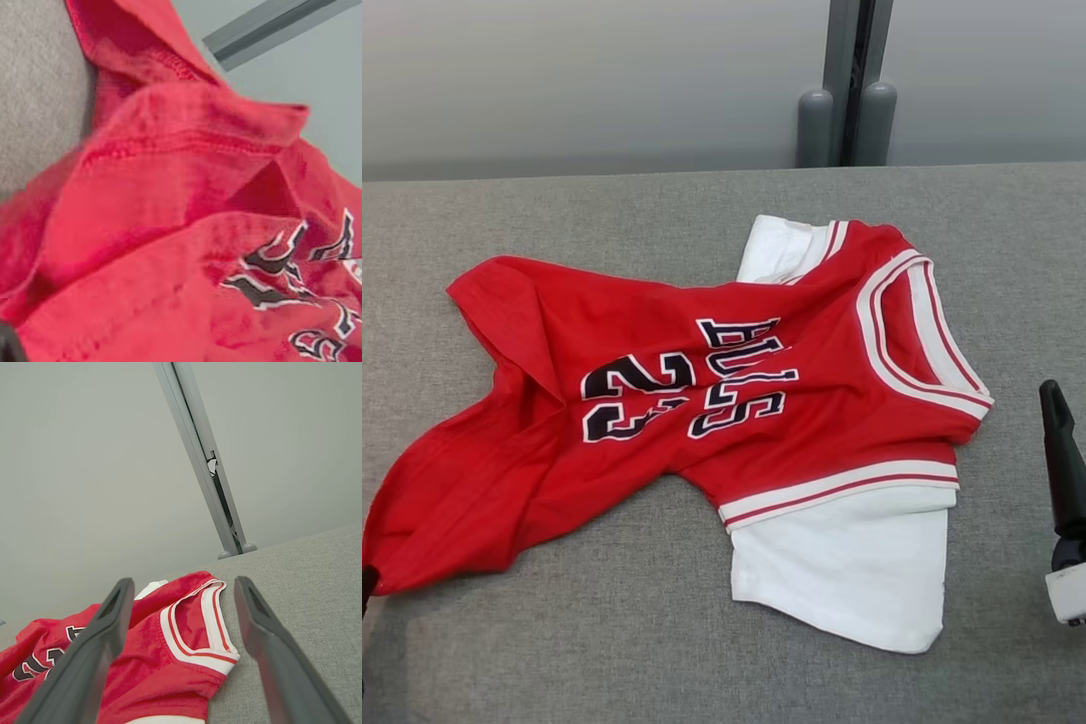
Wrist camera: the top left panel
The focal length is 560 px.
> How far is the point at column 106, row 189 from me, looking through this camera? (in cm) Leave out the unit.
15.3
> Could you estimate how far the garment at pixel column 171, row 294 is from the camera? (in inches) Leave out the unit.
5.8
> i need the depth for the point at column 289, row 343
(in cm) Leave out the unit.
25.3
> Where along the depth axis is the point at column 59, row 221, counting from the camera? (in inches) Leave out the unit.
5.5
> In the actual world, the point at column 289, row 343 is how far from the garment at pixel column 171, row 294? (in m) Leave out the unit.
0.122
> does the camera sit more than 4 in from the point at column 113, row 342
yes
